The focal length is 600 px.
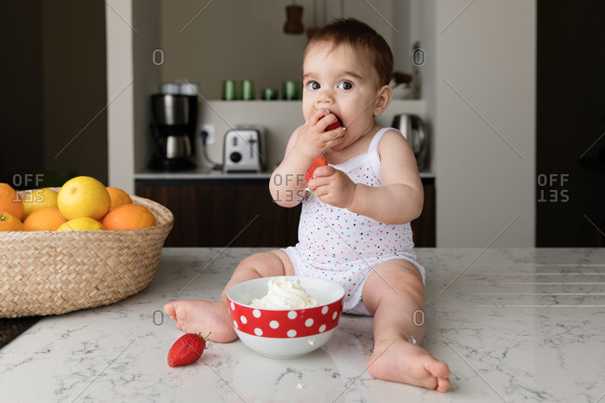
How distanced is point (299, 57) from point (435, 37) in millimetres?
1984

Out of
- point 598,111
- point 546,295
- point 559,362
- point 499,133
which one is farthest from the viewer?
point 598,111

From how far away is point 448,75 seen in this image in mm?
2691

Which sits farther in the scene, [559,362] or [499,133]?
[499,133]

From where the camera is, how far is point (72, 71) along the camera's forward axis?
11.0 feet

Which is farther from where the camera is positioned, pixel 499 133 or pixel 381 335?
pixel 499 133

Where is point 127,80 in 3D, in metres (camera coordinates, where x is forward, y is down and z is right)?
(2.73, -0.55, -0.80)

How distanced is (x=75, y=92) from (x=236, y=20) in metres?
1.61

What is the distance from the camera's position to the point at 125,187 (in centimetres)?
275

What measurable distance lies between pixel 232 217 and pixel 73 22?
1.64 m

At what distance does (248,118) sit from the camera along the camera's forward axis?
3.05 meters

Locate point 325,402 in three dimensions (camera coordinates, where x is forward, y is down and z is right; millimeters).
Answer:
(600, 201, 23)

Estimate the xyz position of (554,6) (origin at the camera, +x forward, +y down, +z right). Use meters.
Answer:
(3.29, -1.07, 1.38)

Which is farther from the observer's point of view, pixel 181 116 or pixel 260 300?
pixel 181 116

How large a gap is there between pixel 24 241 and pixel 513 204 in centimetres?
227

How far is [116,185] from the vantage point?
2.75 meters

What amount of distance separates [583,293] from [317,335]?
1.73 ft

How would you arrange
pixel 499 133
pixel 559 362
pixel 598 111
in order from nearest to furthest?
pixel 559 362, pixel 499 133, pixel 598 111

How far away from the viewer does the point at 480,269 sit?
3.87 ft

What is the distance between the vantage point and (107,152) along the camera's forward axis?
119 inches

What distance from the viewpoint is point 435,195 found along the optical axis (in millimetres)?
2707

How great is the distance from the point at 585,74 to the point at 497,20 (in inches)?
34.3

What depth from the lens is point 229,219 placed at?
8.82ft
